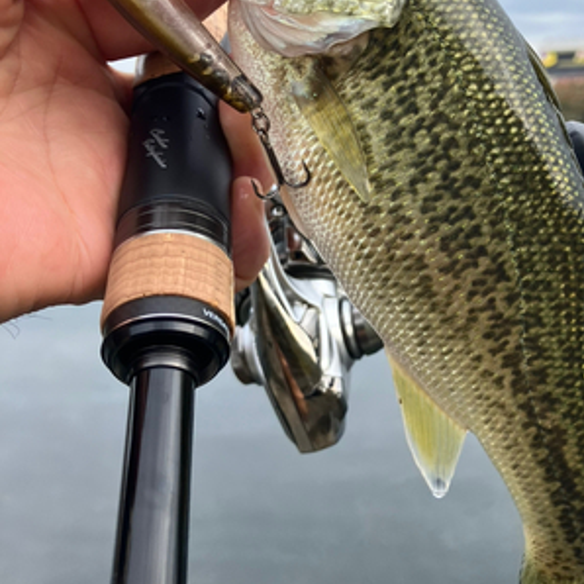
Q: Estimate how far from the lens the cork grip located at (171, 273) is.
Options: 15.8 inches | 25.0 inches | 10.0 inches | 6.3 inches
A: 10.0 inches
